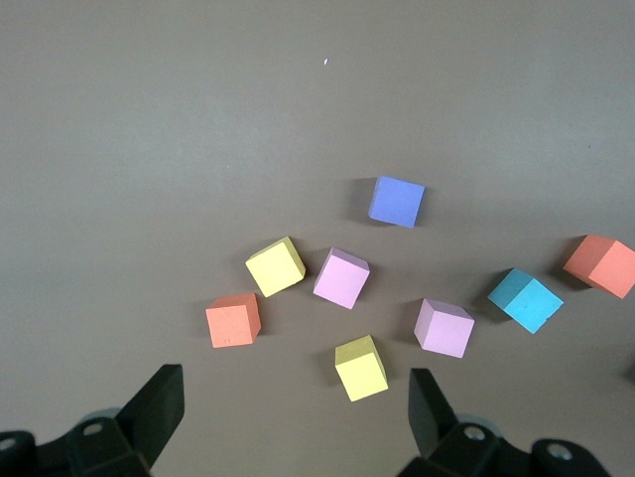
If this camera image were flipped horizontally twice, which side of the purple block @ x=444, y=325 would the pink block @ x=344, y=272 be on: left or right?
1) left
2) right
1
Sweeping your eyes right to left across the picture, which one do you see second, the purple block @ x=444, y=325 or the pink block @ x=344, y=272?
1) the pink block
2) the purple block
1
